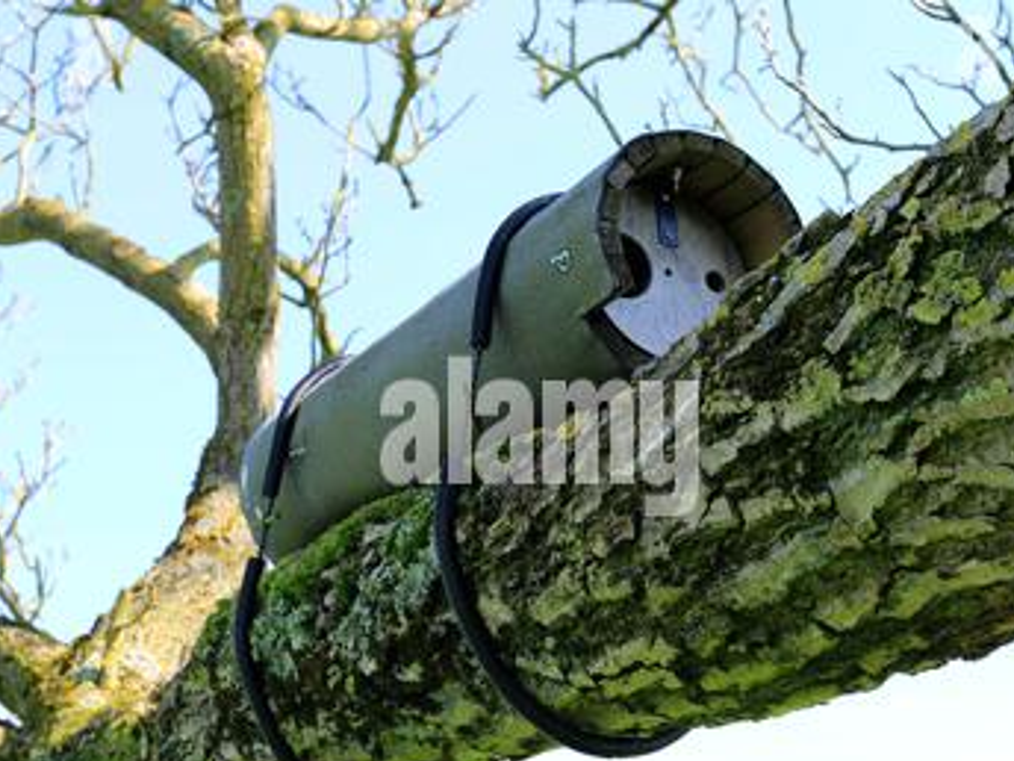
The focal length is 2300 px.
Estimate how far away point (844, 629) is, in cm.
180.1
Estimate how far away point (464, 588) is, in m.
2.039
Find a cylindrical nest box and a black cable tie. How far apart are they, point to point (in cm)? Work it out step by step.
Cylindrical nest box: pixel (543, 317), depth ≈ 213.5 cm
Black cable tie: pixel (458, 570), depth ≈ 204.4 cm
Gap in the image plane ≈ 24.4 cm
Depth gap = 213.5 − 204.4 = 9.1 cm
Distance = √(gap in the image plane² + depth gap²) = √(24.4² + 9.1²) = 26.0 cm
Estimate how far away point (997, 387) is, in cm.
163.6
